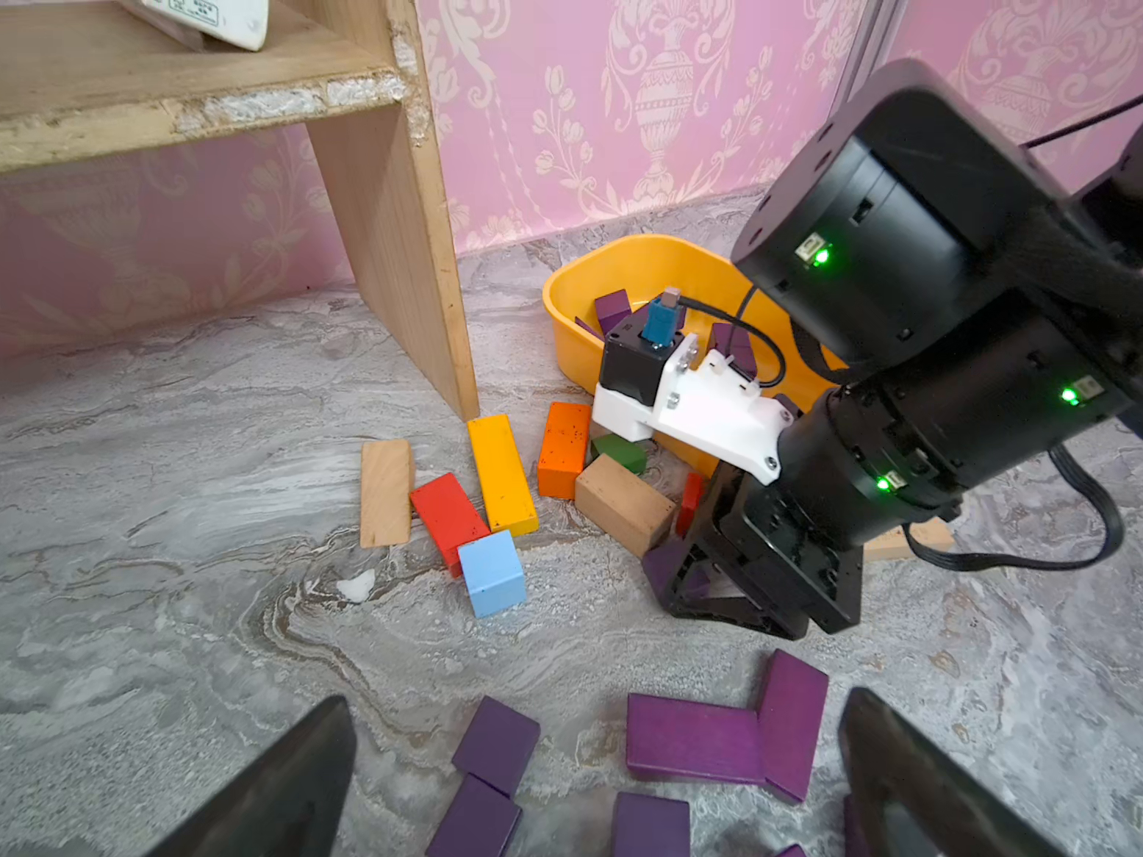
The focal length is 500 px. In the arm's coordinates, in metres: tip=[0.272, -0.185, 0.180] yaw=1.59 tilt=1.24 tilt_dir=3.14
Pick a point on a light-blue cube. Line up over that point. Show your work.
Light-blue cube: at (489, 558)
Spot straight below the gripper: (571, 846)
Gap right in the image ≈ -0.051 m
Gap up in the image ≈ 0.114 m
Image right, in the arm's axes = (cos(yaw), sin(yaw)) = (cos(1.59), sin(1.59)) = (-0.019, 1.000)
Image up, in the arm's axes = (-sin(yaw), cos(yaw)) = (-1.000, -0.019)
Move = gap right × image right + gap up × image up = -0.051 × (-0.019, 1.000) + 0.114 × (-1.000, -0.019) = (-0.113, -0.053) m
New position = tip + move = (0.272, -0.185) + (-0.113, -0.053) = (0.159, -0.238) m
Length of the move = √((-0.113)² + (-0.053)²) = 0.125 m
Lined up to begin with (within 0.02 m)? 0.125 ≥ 0.02, so no
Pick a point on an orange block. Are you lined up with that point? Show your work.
Orange block: at (568, 420)
Spot straight below the gripper: (571, 846)
Gap right in the image ≈ -0.013 m
Gap up in the image ≈ 0.217 m
Image right, in the arm's axes = (cos(yaw), sin(yaw)) = (cos(1.59), sin(1.59)) = (-0.019, 1.000)
Image up, in the arm's axes = (-sin(yaw), cos(yaw)) = (-1.000, -0.019)
Move = gap right × image right + gap up × image up = -0.013 × (-0.019, 1.000) + 0.217 × (-1.000, -0.019) = (-0.217, -0.017) m
New position = tip + move = (0.272, -0.185) + (-0.217, -0.017) = (0.055, -0.202) m
Length of the move = √((-0.217)² + (-0.017)²) = 0.218 m
Lined up (within 0.02 m)? 0.218 ≥ 0.02, so no
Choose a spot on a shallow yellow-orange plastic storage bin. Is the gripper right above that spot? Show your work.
Shallow yellow-orange plastic storage bin: at (646, 262)
Spot straight below the gripper: (571, 846)
Gap right in the image ≈ 0.051 m
Gap up in the image ≈ 0.396 m
Image right, in the arm's axes = (cos(yaw), sin(yaw)) = (cos(1.59), sin(1.59)) = (-0.019, 1.000)
Image up, in the arm's axes = (-sin(yaw), cos(yaw)) = (-1.000, -0.019)
Move = gap right × image right + gap up × image up = 0.051 × (-0.019, 1.000) + 0.396 × (-1.000, -0.019) = (-0.397, 0.043) m
New position = tip + move = (0.272, -0.185) + (-0.397, 0.043) = (-0.125, -0.142) m
Length of the move = √((-0.397)² + 0.043²) = 0.399 m
Lined up (within 0.02 m)? 0.399 ≥ 0.02, so no
